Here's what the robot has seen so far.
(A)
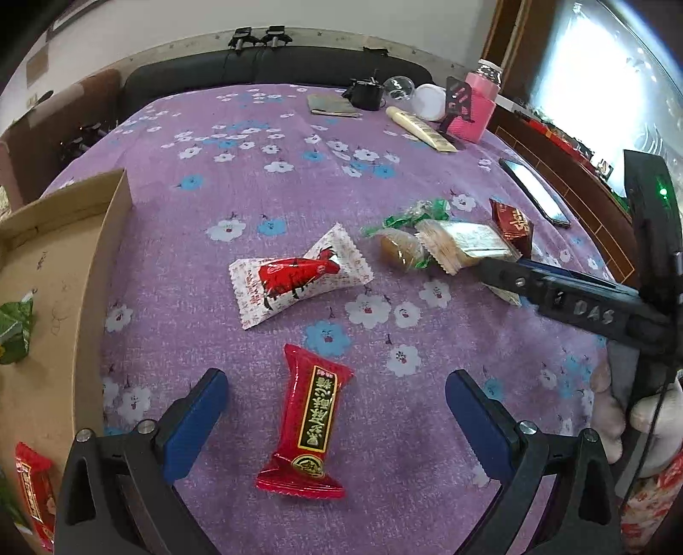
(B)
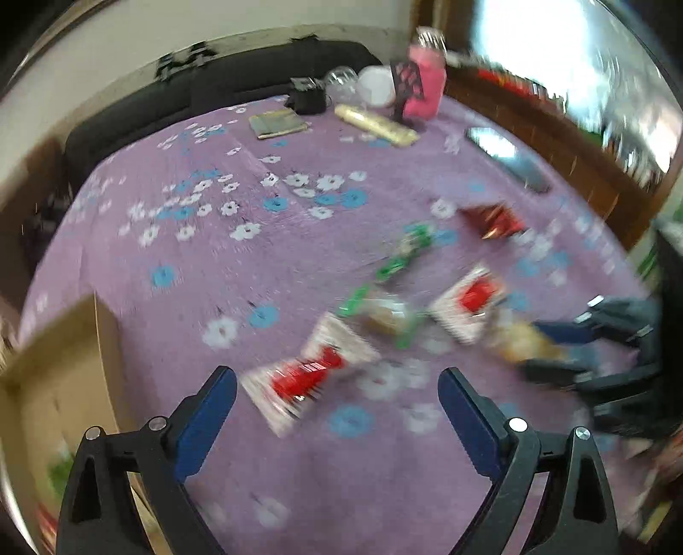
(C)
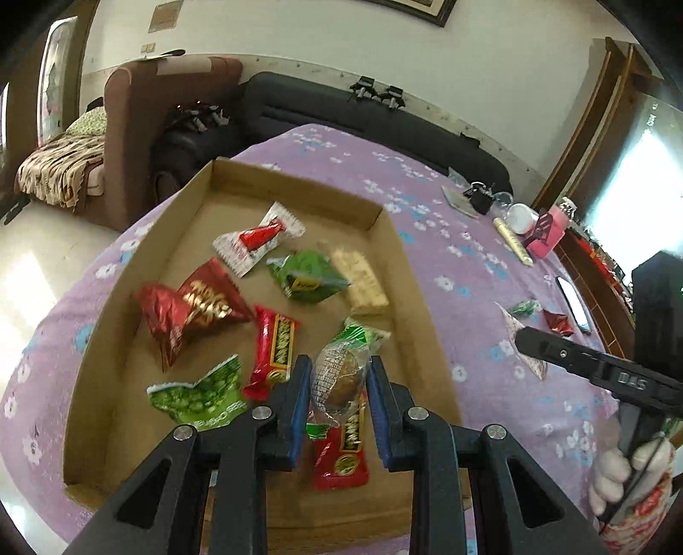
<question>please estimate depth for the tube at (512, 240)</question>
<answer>Depth: 48.7 centimeters.</answer>
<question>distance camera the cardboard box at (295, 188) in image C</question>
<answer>26.3 centimeters from the camera.</answer>
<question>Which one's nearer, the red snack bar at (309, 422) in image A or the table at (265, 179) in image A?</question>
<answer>I'd say the red snack bar.</answer>
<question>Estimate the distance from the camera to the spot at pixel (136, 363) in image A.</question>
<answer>Roughly 10.5 centimeters.</answer>
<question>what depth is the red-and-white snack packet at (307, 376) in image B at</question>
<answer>It's 13.5 centimeters away.</answer>
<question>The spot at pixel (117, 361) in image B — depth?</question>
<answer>14.6 centimeters, roughly.</answer>
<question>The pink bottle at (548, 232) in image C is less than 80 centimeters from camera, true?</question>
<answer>yes</answer>
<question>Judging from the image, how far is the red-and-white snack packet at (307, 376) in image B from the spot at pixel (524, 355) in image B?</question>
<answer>~14.5 centimeters</answer>
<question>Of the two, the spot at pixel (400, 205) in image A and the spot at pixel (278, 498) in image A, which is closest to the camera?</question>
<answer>The spot at pixel (278, 498) in image A sits closer.</answer>
